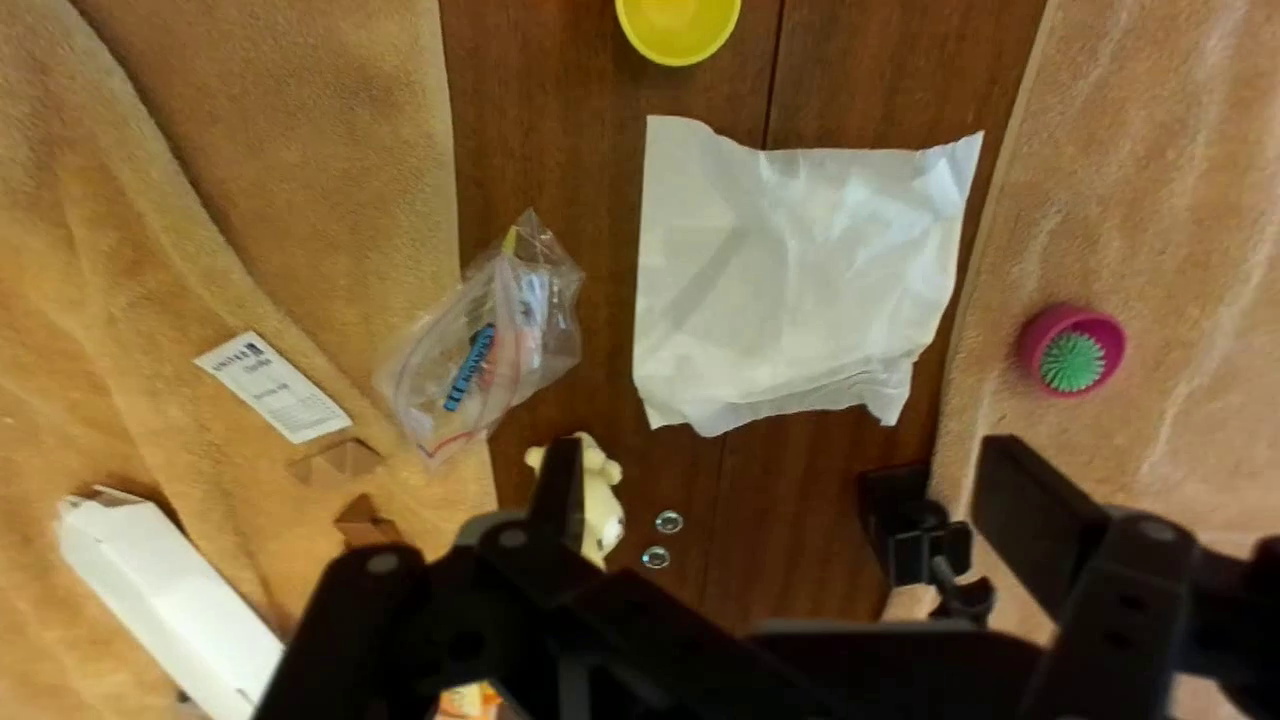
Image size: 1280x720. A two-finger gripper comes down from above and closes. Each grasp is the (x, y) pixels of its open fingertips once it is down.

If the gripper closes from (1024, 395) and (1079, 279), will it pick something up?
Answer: Yes

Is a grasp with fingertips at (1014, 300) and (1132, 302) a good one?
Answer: No

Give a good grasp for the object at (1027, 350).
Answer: [[1015, 386], [1107, 293]]

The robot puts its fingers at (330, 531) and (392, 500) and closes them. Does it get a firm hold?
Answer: Yes

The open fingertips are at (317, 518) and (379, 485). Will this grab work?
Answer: No

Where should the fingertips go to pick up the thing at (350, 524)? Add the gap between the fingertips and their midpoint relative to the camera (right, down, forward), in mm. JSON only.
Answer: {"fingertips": [[362, 535], [369, 492]], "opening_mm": 38, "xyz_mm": [-193, 103, 505]}

